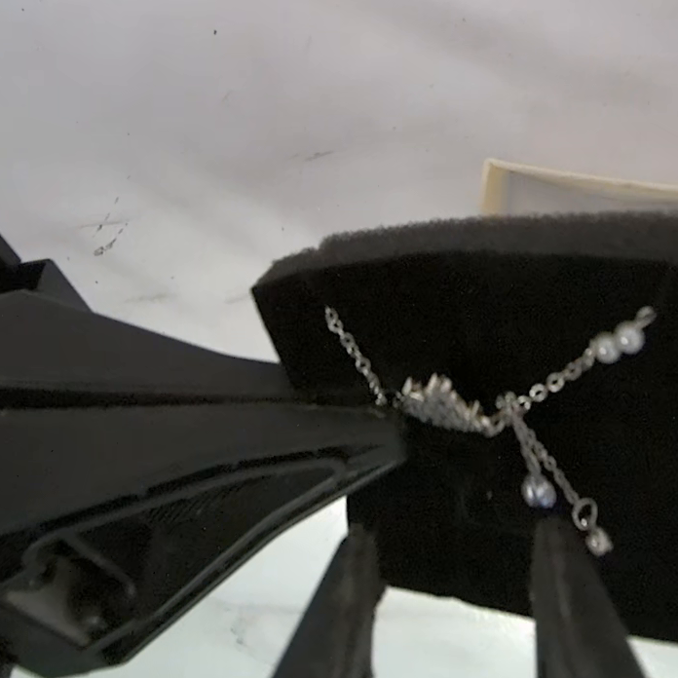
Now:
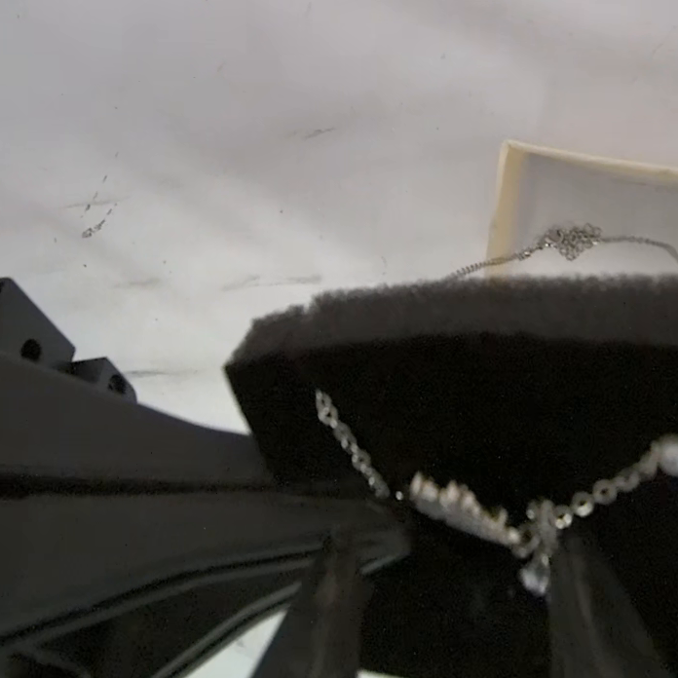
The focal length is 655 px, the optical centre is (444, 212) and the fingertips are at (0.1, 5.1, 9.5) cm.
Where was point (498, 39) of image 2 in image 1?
[481, 69]
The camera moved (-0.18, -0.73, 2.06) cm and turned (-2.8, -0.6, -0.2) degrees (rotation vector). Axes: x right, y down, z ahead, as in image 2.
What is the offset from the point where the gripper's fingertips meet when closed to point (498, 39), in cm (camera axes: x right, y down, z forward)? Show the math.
In image 1: (481, 69)
Lens distortion: small
Without the rotation = (481, 69) rotated by (2.8, 0.6, 0.2) degrees = (489, 35)
Disparity in x = 489 - 498 = -9 px, too small to triangulate
Depth by eye ≈ 23.0 cm
Right of the camera ≈ 1.9 cm
Down from the camera ≈ -5.7 cm
Offset = (right, down, depth) - fingertips = (1.9, -5.7, 23.0) - (0.1, 5.1, 9.5) = (1.8, -10.8, 13.5) cm
Between the fingers? no
